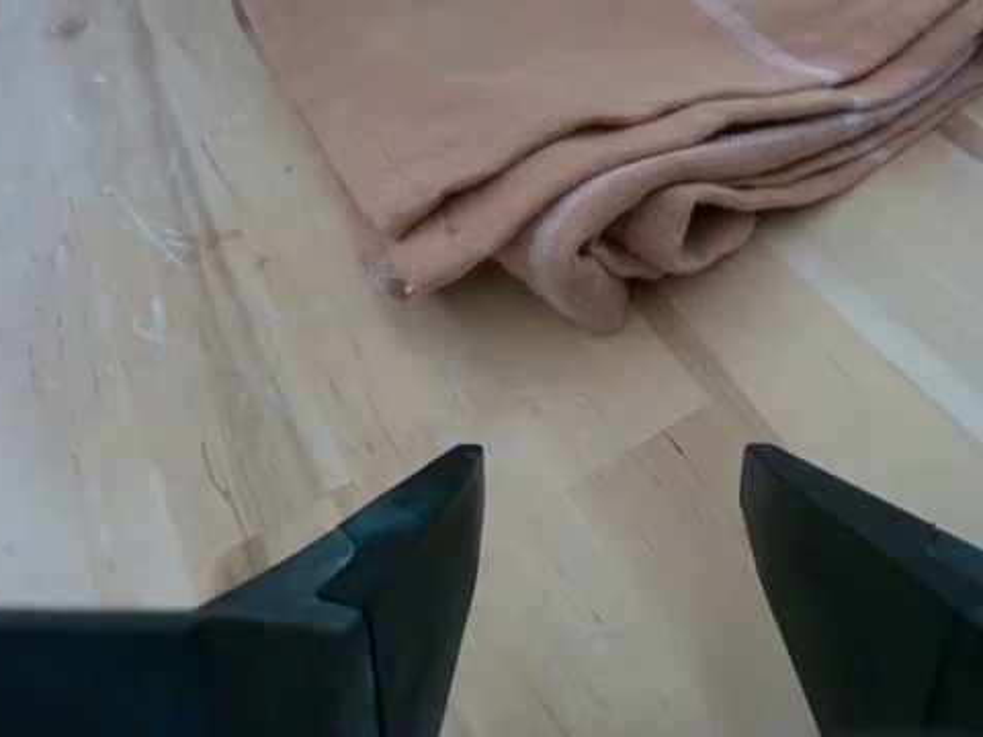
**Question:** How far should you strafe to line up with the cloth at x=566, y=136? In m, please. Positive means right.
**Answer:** -0.009

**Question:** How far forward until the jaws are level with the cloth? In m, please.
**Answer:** 0.101

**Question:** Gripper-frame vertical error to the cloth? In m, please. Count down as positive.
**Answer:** -0.051

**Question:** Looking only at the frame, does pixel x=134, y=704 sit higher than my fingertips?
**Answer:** no

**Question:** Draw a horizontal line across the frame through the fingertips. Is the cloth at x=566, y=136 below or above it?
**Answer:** above

